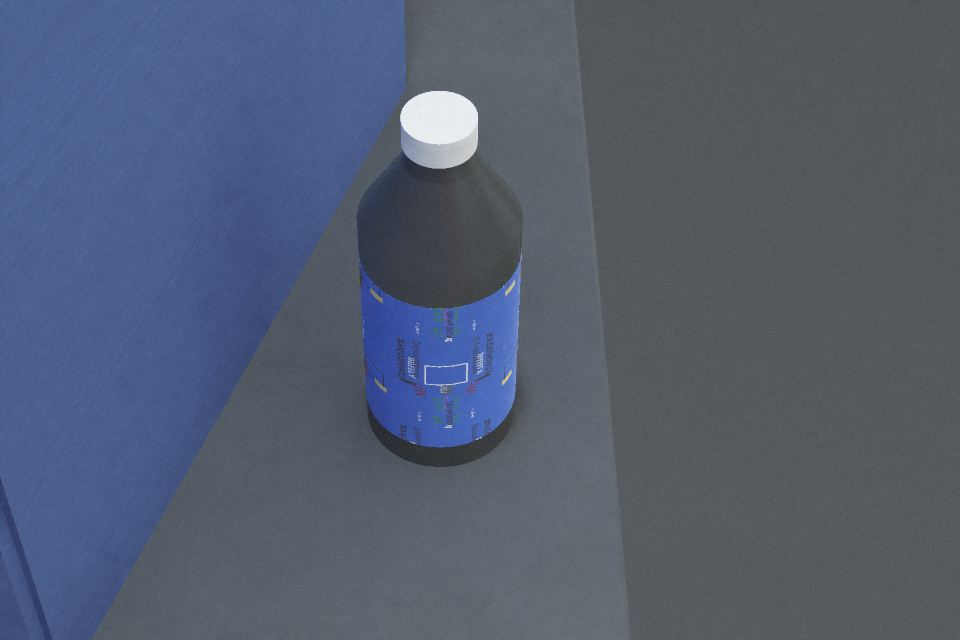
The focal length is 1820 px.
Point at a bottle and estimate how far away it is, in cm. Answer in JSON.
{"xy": [440, 290], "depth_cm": 72.7}
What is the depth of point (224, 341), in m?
0.816
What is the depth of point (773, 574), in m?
1.732
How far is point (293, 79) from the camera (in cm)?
81.1
